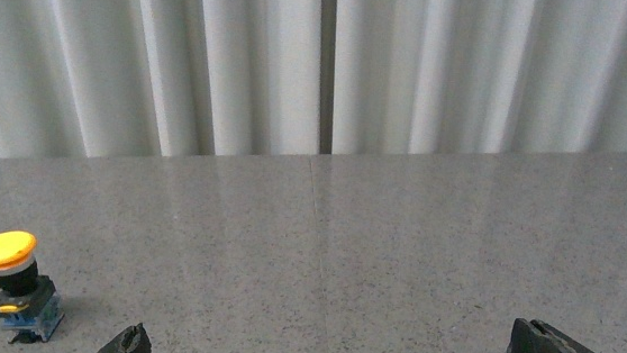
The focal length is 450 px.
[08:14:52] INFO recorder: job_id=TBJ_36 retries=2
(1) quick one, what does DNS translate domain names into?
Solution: IP addresses
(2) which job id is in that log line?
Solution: TBJ_36
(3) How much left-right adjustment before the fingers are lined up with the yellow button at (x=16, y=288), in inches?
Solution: Left by 7.4 inches
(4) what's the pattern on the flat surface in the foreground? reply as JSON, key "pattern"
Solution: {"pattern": "dark speckles"}
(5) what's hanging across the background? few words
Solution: pale grey curtains
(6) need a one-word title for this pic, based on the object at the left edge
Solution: Pushbutton
